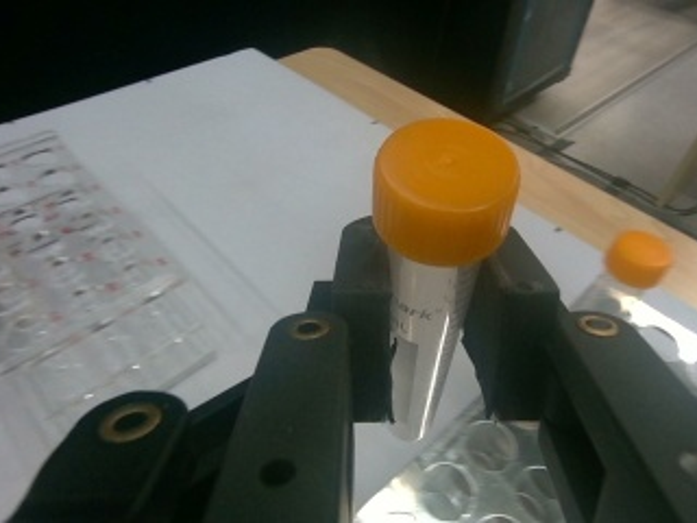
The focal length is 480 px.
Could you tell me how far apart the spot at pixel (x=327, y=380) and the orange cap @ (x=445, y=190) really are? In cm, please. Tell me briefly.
approx 2.8 centimeters

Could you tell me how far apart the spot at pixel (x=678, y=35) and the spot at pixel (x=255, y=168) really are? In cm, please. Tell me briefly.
approx 308.4 centimeters

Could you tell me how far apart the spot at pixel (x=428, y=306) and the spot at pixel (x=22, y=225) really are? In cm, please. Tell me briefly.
approx 24.6 centimeters

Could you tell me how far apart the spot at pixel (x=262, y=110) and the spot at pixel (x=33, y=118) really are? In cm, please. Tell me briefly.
approx 19.8 centimeters

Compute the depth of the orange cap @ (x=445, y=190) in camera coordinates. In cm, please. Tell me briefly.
It's roughly 5.8 centimeters from the lens.

